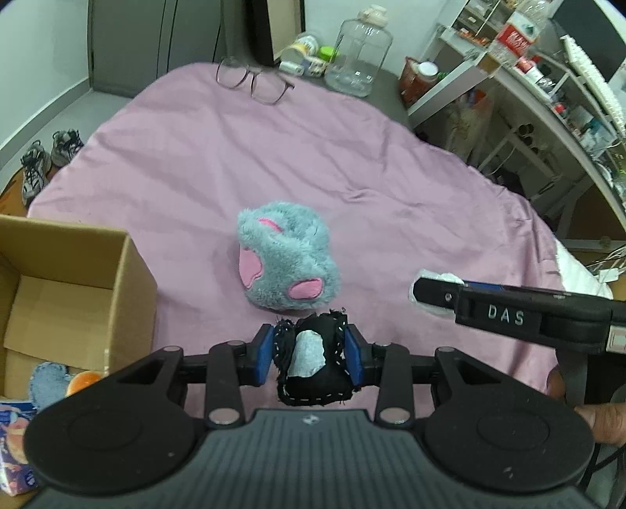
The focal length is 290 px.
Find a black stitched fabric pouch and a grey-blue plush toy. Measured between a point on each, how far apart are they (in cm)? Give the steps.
Black stitched fabric pouch: at (313, 368), depth ~ 12.8 cm
Grey-blue plush toy: at (288, 259), depth ~ 20.6 cm
Gap in the image plane ~ 5.4 cm
Depth gap = 20.6 - 12.8 = 7.8 cm
Total distance = sqrt(gap in the image plane**2 + depth gap**2) = sqrt(5.4**2 + 7.8**2) = 9.5 cm
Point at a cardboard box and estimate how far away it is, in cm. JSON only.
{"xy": [78, 290], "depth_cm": 18.8}
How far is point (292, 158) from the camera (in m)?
0.347
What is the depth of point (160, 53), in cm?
84.1
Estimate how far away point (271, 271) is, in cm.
21.1
